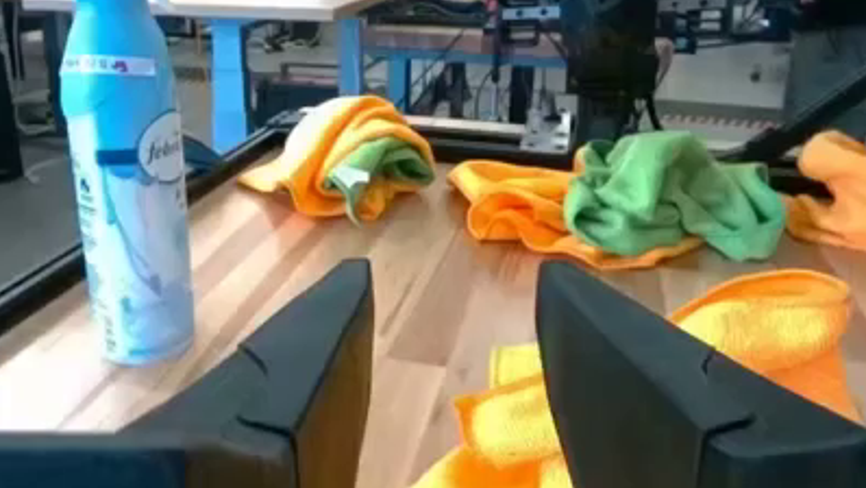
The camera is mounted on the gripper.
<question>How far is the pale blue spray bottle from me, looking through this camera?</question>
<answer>About 36.7 centimetres.</answer>
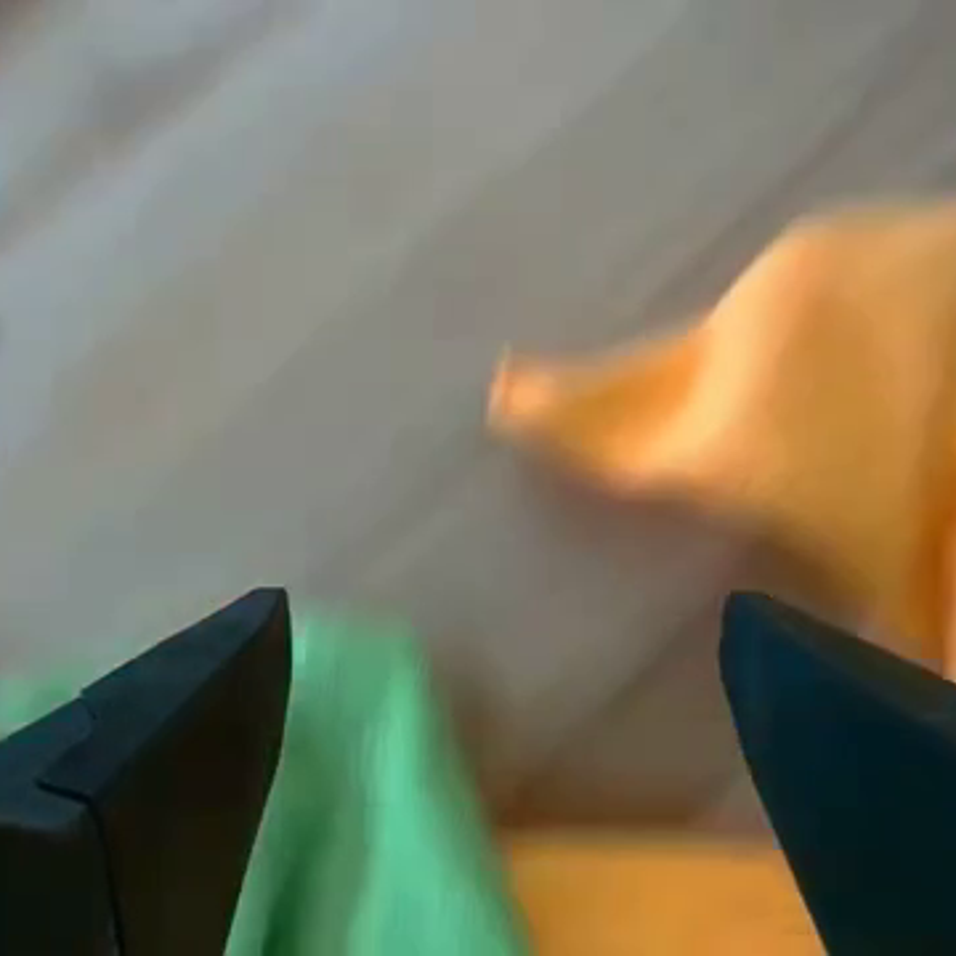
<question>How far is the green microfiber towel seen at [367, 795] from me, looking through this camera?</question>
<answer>About 21.0 centimetres.</answer>
